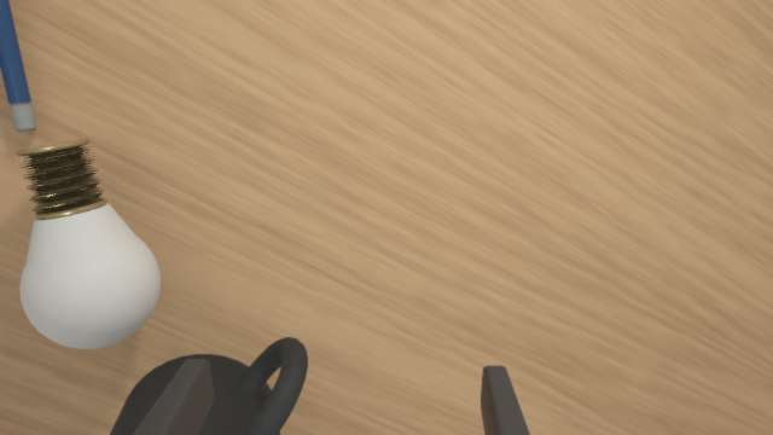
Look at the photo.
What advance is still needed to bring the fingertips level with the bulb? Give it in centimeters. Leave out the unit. 6.6
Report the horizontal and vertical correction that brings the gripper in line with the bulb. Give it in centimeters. 10.1 left / 0.1 up
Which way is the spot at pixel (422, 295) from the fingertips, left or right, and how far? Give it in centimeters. 2.3 right
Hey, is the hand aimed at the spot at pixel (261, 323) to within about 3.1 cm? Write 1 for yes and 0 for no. 0
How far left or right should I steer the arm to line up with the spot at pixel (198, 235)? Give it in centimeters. 7.7 left
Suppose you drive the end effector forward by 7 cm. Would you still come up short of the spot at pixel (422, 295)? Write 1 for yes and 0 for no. 1
